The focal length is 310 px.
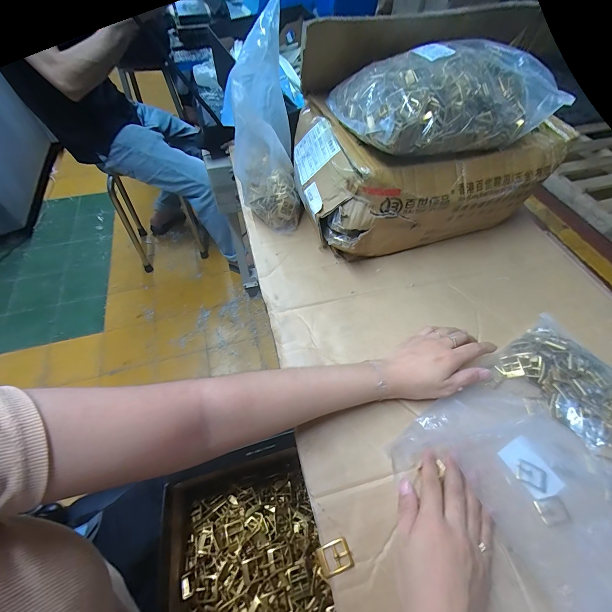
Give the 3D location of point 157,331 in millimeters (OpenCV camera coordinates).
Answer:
(-610, 104, 1262)

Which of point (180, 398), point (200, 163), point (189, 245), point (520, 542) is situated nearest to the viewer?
point (180, 398)

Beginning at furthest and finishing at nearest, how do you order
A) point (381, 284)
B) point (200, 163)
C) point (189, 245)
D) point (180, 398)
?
point (189, 245) → point (200, 163) → point (381, 284) → point (180, 398)

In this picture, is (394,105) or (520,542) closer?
(520,542)

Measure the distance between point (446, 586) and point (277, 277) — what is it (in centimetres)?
40.5

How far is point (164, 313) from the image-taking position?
4.283 feet

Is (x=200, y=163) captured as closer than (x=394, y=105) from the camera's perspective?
No

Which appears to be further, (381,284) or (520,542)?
(381,284)

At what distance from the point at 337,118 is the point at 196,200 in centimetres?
77.6

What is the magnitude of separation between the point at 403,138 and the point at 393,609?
0.493 metres

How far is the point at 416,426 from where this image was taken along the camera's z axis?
36.2cm

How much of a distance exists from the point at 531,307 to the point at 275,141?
18.18 inches

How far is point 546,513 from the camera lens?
0.317 m

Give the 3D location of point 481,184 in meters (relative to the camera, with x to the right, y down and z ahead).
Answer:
(0.262, -0.181, 0.457)

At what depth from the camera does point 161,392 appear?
0.256 meters

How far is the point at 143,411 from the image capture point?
23.8cm

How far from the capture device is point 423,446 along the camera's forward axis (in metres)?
0.352

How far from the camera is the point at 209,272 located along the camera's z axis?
143.9 centimetres

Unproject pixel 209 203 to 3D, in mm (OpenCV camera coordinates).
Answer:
(-350, -373, 1110)

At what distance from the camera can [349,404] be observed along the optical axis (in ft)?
1.130

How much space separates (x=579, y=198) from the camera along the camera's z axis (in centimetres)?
165.1

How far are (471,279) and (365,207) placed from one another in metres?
0.214

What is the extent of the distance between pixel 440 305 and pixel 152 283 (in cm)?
130.3
